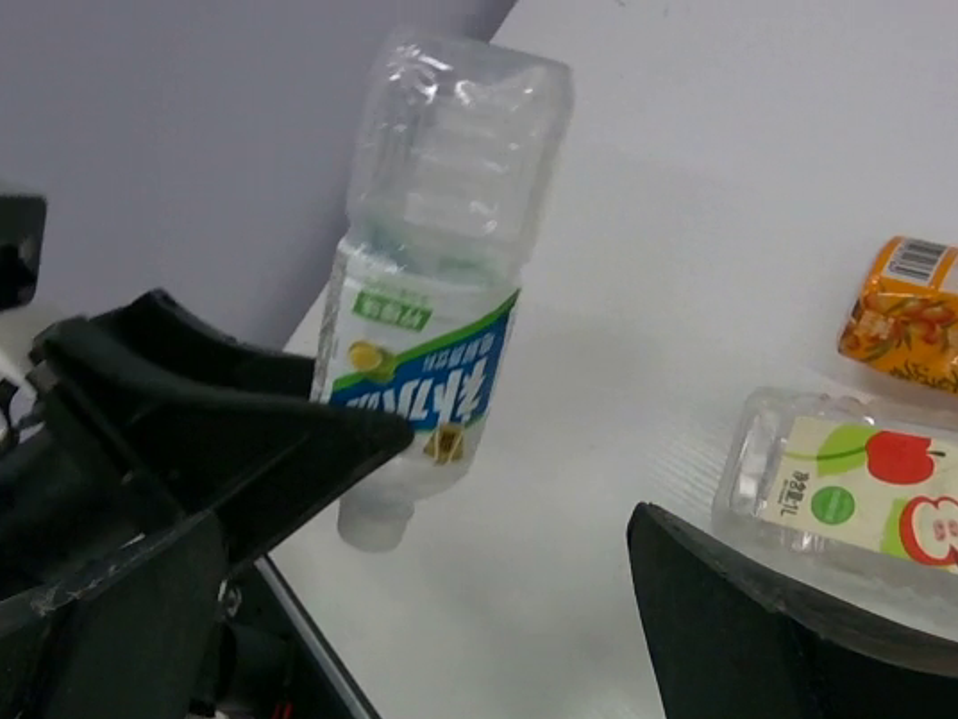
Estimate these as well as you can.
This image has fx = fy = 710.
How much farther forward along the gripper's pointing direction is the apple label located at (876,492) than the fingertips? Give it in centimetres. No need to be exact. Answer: 8 cm
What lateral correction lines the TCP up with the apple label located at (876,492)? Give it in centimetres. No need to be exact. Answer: 18 cm to the right
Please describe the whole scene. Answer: A black gripper reaches in from the left beside an upside-down clear bottle above a white surface. On the right are a clear container with an apple label and an orange package with a barcode. Dark jaws show along the bottom edge, and a plain grey area fills the upper left.
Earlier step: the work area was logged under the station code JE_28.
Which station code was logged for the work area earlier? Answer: The station code logged was JE_28.
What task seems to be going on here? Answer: Picking up or moving a bottle.
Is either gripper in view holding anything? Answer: The black gripper on the left has a clear plastic bottle with a green, white and blue label, while the jaws along the bottom edge look empty.
